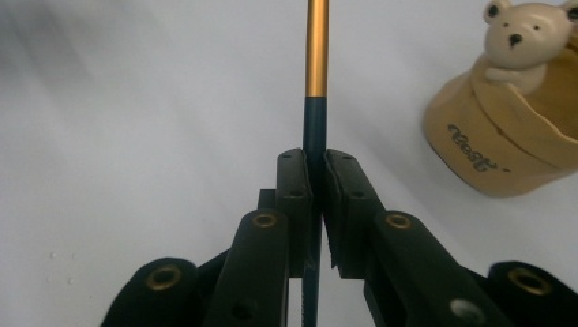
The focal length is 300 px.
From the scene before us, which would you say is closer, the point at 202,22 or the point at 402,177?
the point at 402,177

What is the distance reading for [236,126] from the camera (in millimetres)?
219

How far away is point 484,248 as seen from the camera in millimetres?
183

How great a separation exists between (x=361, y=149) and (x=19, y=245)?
0.782ft

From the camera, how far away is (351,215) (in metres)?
0.075

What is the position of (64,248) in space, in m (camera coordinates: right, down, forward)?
(-0.147, 0.056, 0.193)

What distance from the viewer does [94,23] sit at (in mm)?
258

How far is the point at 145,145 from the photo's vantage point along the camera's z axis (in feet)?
0.711

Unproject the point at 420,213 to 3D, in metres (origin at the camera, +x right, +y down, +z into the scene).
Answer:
(0.086, 0.033, 0.192)

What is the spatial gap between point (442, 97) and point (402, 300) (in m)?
0.165

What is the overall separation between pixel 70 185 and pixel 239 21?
18.4 cm

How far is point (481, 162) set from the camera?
16.5 centimetres

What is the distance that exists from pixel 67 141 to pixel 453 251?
280 millimetres

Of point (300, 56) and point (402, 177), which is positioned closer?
point (402, 177)

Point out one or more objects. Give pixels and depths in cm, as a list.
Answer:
- tan ceramic cup [505, 143]: 14.7 cm
- brush [315, 102]: 9.4 cm
- little bear [525, 34]: 11.6 cm

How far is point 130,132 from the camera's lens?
0.221 m

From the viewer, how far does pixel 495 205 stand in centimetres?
19.2
